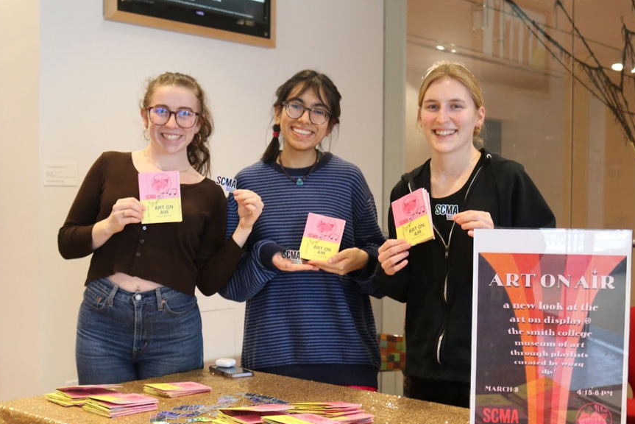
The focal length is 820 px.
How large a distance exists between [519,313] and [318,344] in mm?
990

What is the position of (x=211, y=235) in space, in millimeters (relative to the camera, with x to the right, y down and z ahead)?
(-328, 72, 2539)

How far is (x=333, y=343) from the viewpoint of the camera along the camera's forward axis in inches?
96.9

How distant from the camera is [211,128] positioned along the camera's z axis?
2650 millimetres

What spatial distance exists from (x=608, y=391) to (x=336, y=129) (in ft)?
12.0

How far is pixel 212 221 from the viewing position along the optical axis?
2.55m

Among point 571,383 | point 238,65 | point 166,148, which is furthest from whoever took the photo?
point 238,65

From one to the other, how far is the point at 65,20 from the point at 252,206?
72.5 inches

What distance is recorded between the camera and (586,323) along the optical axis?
1525 mm

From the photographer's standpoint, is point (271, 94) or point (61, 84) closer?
point (61, 84)

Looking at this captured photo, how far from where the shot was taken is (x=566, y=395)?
4.98 feet

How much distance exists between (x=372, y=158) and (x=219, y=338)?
1688mm

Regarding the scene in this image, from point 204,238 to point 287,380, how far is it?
54 centimetres

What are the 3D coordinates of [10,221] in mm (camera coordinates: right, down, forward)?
(-1439, 43, 3816)

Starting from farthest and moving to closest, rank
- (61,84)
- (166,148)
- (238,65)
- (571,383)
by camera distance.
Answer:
(238,65)
(61,84)
(166,148)
(571,383)

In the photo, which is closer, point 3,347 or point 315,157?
point 315,157

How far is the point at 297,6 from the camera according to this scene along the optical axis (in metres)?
4.91

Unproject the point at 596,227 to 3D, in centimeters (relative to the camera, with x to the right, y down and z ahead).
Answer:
(160, 9, 481)

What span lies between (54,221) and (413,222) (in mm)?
2145

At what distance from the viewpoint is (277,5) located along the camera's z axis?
15.7 feet

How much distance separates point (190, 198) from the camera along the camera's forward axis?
8.23 feet

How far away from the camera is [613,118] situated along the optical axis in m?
4.73
